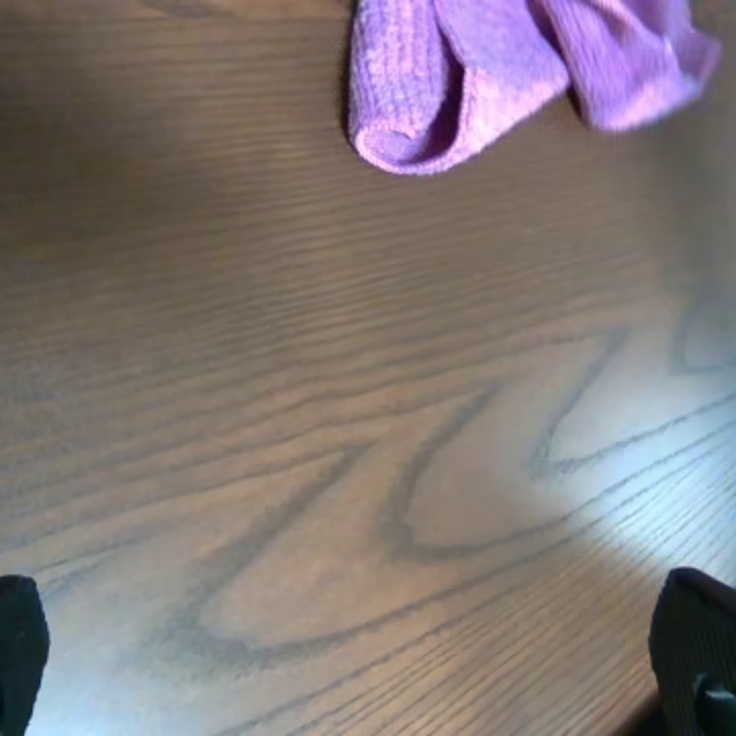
how much left or right till im lined up with the cloth at (461, 62)
Measure in inches.
Right: 2.3 in.
From the fingertips, how far forward (along the gripper axis) is the cloth at (461, 62), in inches?
10.5 in.
Which vertical way does the arm shift, in its camera's picture, to aim straight at the cloth at (461, 62)?
Up.
